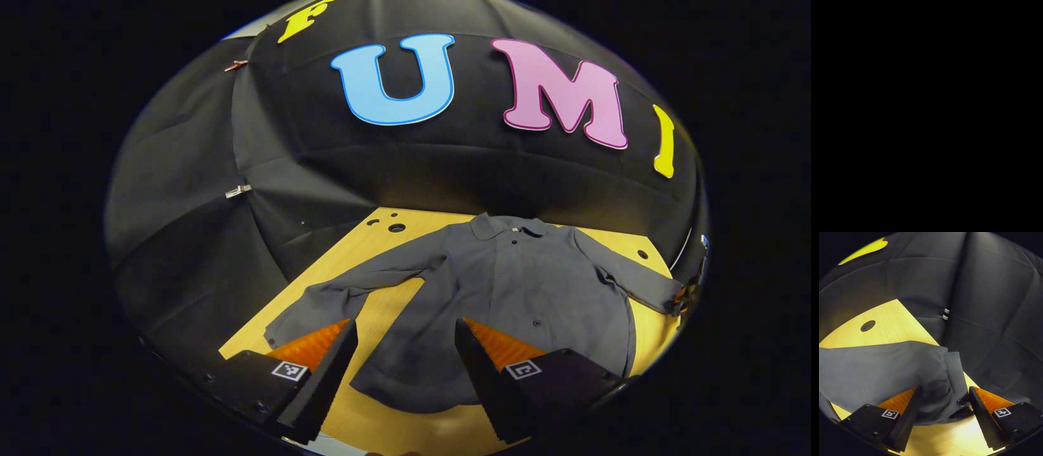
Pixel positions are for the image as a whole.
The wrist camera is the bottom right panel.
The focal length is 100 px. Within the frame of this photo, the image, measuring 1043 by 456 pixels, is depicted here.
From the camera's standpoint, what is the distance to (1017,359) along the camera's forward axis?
1.128 feet

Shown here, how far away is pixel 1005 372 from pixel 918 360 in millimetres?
526

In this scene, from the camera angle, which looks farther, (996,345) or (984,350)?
(984,350)

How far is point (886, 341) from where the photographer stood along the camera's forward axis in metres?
0.235

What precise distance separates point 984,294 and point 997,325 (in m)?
0.166

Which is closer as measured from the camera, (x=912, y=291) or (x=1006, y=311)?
(x=1006, y=311)

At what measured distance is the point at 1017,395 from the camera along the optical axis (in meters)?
0.377

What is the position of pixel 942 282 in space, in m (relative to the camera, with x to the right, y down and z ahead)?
(0.045, -0.339, 0.394)

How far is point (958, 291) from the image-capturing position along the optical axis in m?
0.391

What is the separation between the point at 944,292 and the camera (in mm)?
452

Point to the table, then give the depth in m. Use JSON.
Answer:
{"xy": [890, 322], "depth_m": 0.286}

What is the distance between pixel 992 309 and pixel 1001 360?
305mm

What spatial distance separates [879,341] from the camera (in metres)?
0.236

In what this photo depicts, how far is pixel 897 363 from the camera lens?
0.584 feet

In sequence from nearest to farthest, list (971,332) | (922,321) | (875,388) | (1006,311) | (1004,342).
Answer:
(875,388)
(1006,311)
(1004,342)
(971,332)
(922,321)

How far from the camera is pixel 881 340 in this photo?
0.238m

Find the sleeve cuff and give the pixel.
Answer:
[957, 379]

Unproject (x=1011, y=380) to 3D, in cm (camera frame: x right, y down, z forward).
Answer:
(46.3, 24.7, 40.4)

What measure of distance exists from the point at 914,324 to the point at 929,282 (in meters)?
0.280
